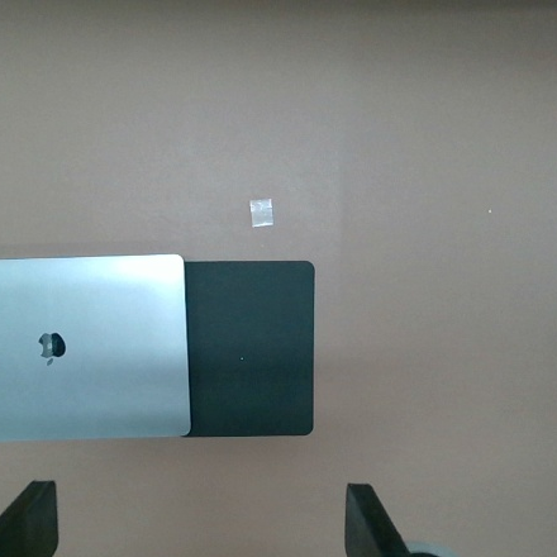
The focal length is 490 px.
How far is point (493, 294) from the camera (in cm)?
57.3
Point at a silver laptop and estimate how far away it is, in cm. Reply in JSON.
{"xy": [65, 347], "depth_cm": 55.7}
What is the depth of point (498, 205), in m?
0.563
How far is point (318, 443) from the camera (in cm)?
58.7
